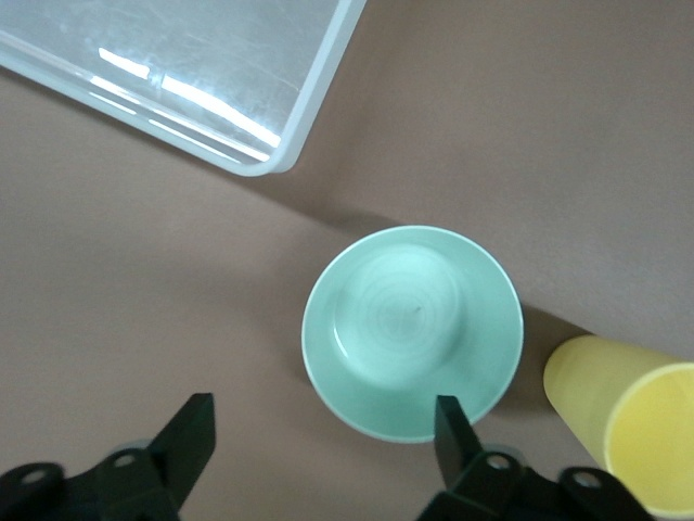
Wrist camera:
**Question:** Which way should the end effector shift to line up with the cup at pixel [622, 396], left or right?
**Answer:** Right.

**Question:** How much distance separates the camera from the cup at pixel [622, 396]? (in inches) A rough figure will do.
**Answer:** 8 in.

